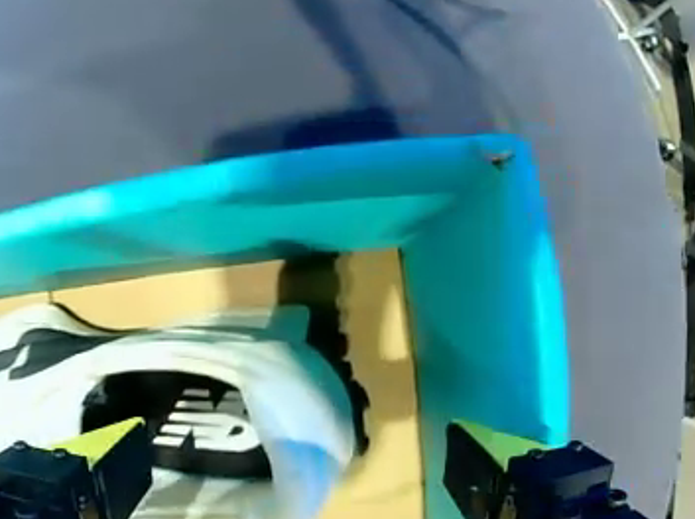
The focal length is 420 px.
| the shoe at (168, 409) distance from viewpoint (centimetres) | 17.3 |
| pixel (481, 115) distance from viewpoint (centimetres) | 24.4 |
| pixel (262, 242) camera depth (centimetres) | 16.5 |
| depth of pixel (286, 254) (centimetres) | 20.5 |
